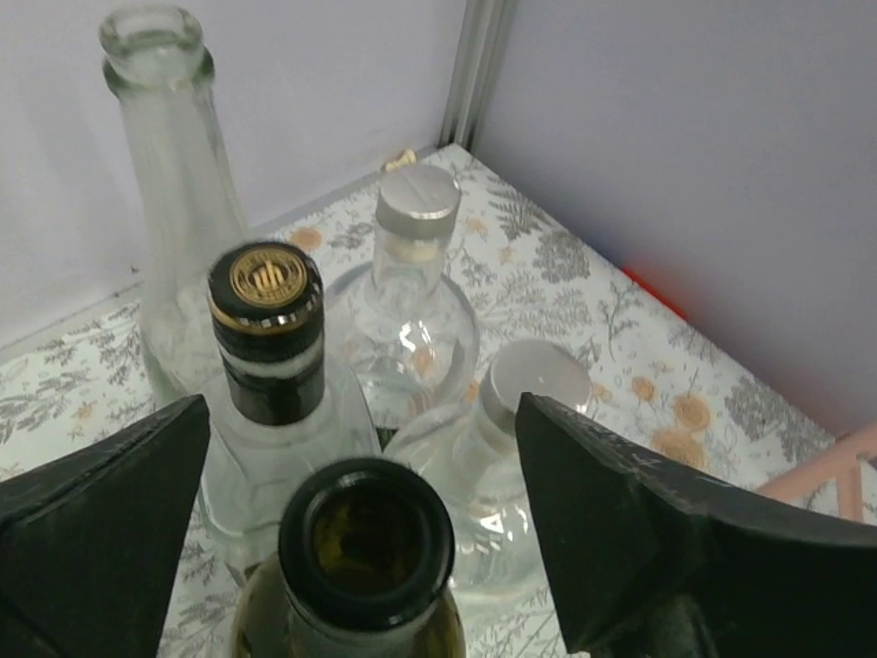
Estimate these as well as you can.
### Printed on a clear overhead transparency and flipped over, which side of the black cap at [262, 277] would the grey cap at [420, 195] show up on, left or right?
left

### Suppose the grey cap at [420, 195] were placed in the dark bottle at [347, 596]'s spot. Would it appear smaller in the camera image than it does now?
no

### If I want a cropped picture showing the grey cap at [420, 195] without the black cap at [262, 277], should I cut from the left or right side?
left

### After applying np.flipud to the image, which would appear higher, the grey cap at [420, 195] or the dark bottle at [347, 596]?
the dark bottle

